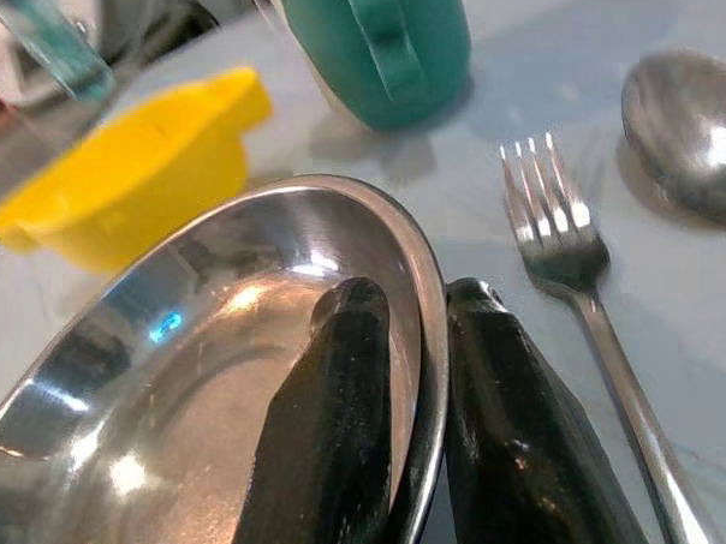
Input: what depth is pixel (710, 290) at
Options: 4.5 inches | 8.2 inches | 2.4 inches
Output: 4.5 inches
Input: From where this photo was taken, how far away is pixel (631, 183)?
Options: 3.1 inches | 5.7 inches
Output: 5.7 inches
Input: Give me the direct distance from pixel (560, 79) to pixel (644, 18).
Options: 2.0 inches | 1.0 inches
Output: 2.0 inches
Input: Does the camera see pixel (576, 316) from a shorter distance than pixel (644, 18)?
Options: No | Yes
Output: Yes
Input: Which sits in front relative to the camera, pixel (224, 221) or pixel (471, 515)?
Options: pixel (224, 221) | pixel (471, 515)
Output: pixel (471, 515)
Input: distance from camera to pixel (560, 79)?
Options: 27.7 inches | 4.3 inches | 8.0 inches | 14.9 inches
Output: 8.0 inches
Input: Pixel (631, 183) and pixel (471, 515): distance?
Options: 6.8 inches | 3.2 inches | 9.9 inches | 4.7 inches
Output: 4.7 inches
